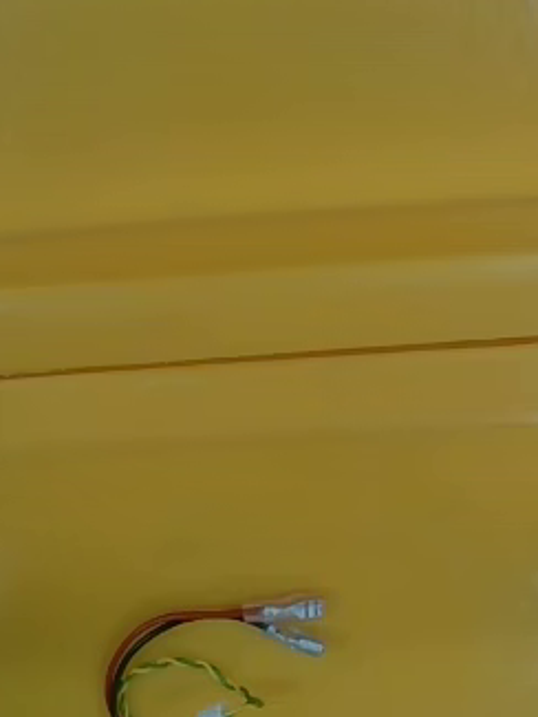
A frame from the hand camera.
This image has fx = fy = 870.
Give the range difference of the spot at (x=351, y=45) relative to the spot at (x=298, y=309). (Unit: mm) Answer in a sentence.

That's about 50 mm.

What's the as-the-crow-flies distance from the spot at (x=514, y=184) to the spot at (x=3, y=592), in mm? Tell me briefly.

Estimated: 169 mm.

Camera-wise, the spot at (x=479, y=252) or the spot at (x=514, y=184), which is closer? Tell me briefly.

The spot at (x=479, y=252), it seems.

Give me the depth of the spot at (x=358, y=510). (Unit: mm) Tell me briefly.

About 227 mm.

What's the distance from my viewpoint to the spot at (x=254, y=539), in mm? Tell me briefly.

About 229 mm from the camera.

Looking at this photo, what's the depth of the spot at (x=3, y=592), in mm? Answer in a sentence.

It's about 232 mm away.

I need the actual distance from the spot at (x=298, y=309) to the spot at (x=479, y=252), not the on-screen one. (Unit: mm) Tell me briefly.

roughly 33 mm

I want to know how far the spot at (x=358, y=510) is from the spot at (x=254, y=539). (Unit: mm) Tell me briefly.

Just about 28 mm.

